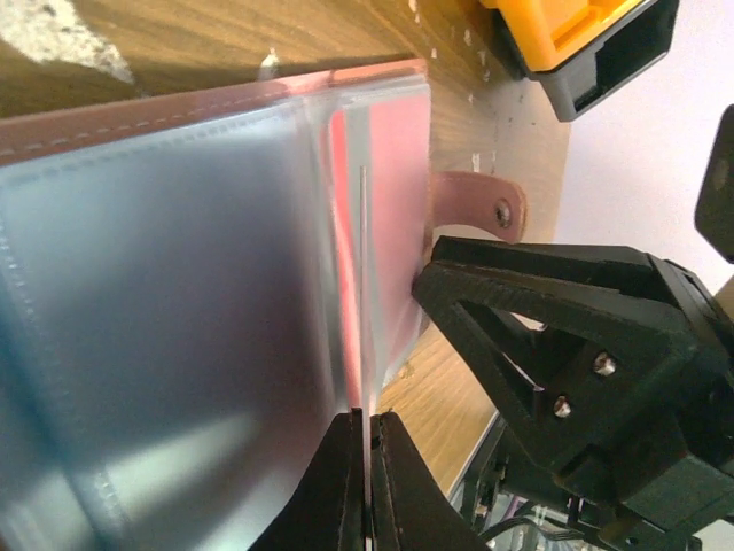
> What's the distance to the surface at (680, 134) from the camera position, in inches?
Roughly 21.9 inches from the viewpoint.
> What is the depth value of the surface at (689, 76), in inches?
Depth: 21.4 inches.
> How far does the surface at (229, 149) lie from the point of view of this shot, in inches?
2.9 inches from the camera.
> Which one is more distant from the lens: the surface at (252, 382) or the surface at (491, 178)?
The surface at (491, 178) is further.
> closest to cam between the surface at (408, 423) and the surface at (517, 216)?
the surface at (517, 216)
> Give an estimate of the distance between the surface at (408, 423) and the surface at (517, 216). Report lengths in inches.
Somewhere around 4.2 inches.
